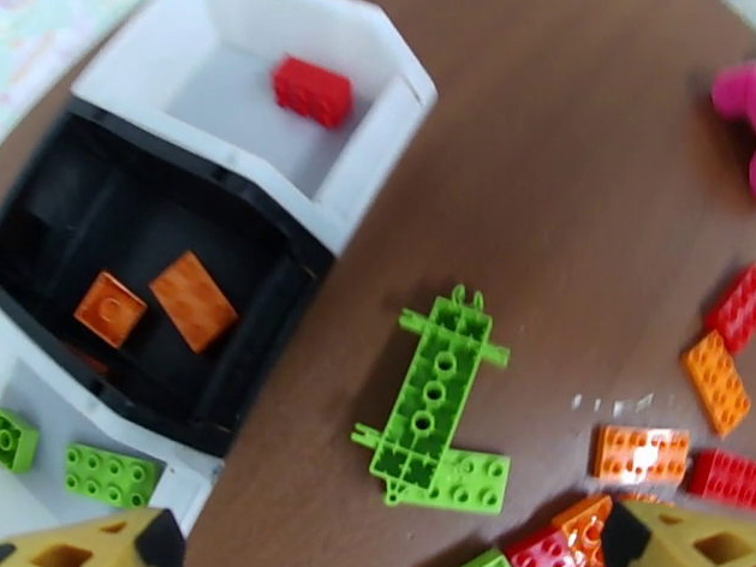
[request] If the orange brick located at column 186, row 291 were nudged toward the picture's centre line, which way would it travel, right or left?
Options: left | right
[reply] right
[request] If the pink plush toy got shoved away from the orange brick located at column 186, row 291, would it move to the right from the camera's view?
Options: yes | no
[reply] yes
[request] If a loop walks image rows from top to bottom, which of the pink plush toy or the orange brick located at column 186, row 291 does it hit last?
Options: the pink plush toy | the orange brick
[reply] the orange brick
[request] Would a gripper entering from the left border of the photo reach the pink plush toy sooner than one entering from the right border?
Options: yes | no
[reply] no
